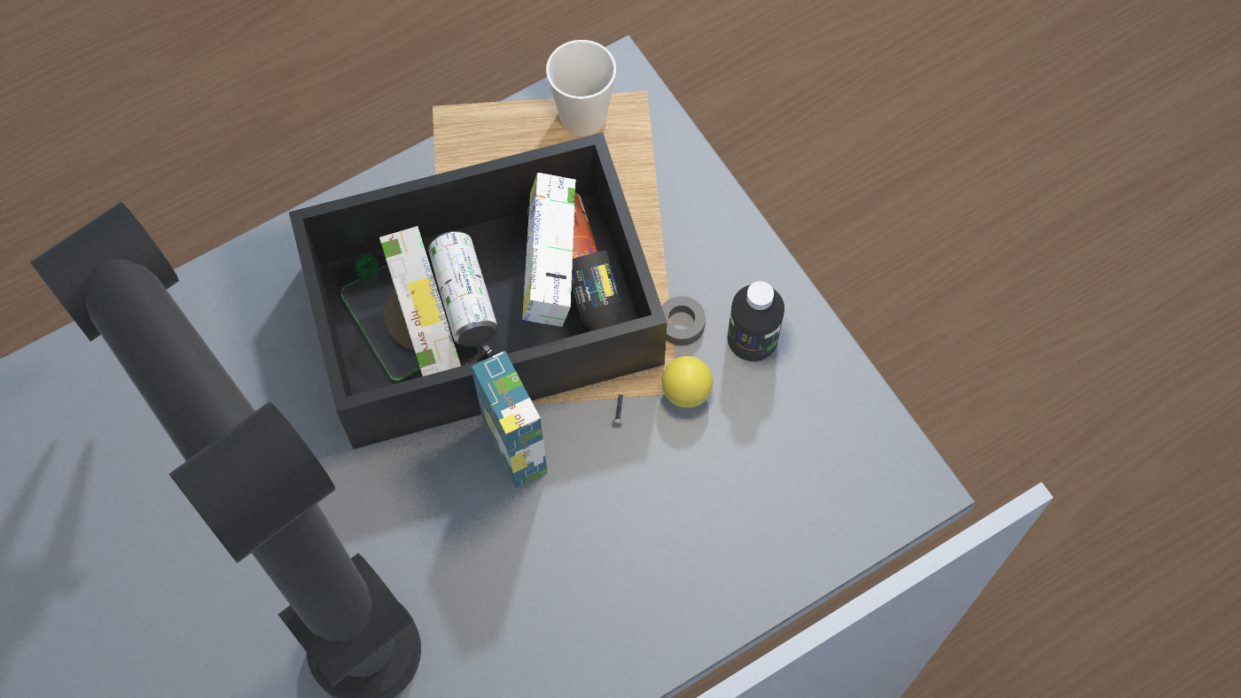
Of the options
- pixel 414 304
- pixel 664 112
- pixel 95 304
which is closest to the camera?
pixel 95 304

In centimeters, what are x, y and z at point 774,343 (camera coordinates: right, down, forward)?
(18.1, -0.7, 188.8)

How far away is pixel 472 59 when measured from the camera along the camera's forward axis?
10.433ft

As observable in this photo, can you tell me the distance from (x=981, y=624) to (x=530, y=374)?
1.226 metres

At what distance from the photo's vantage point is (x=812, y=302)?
1944 mm

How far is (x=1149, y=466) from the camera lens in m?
2.830

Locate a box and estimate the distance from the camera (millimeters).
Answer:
(419, 301), 1854 millimeters

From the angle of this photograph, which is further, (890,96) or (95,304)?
(890,96)

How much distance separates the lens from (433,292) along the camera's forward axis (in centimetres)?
185.6

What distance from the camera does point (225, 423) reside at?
1339mm

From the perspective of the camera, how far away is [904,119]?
312.1 cm

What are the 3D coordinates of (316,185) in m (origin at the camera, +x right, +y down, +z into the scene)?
(-0.583, -0.313, 3.065)

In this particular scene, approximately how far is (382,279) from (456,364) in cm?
16.5

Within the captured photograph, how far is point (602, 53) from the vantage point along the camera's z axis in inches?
77.76

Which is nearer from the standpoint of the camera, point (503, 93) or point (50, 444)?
point (50, 444)

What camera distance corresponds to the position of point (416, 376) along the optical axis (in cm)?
190.3

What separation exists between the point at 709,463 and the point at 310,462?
65.7cm

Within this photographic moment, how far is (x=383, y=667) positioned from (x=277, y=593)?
0.162 metres
